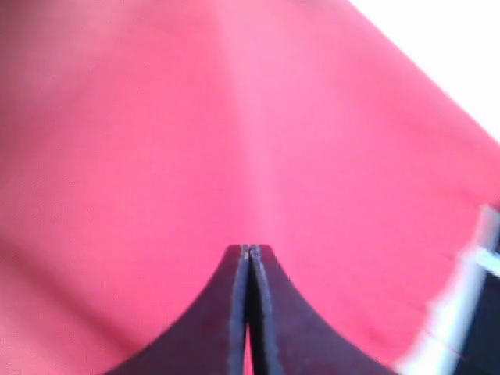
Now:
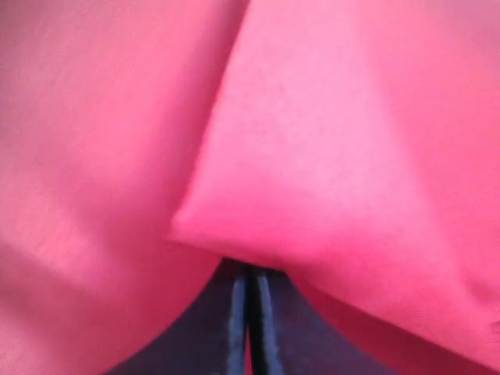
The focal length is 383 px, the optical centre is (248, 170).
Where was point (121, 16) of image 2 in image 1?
[178, 20]
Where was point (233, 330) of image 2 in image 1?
on the gripper
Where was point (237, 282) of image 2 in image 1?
on the gripper
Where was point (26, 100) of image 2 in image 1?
[108, 93]
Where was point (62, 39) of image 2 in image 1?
[132, 40]
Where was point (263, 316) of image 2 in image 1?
on the gripper
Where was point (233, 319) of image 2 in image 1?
on the gripper
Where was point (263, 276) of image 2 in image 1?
on the gripper
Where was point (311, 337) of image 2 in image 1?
on the gripper
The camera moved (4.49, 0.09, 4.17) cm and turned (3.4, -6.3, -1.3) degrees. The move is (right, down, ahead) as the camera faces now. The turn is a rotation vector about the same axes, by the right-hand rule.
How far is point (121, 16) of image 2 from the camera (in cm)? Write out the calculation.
Same point in image 1: (178, 20)
Lens distortion: small
Corrected for the turn = (178, 20) rotated by (-3.4, 6.3, 1.3) degrees = (225, 46)
Disparity in x = 225 − 121 = 104 px
Pixels from centre = 225 − 248 = -23 px
Depth = (focal length × move right − pixels from centre × move ahead) ÷ disparity = (383 × 4.49 − (-23) × 4.17) ÷ 104 = (1719.67 − (-95.91)) ÷ 104 = 1815.58 ÷ 104 = 17.5 cm
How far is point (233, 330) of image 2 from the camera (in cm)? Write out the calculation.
Same point in image 1: it moves with the camera, so can't triangulate
Estimated depth ≈ 7.2 cm
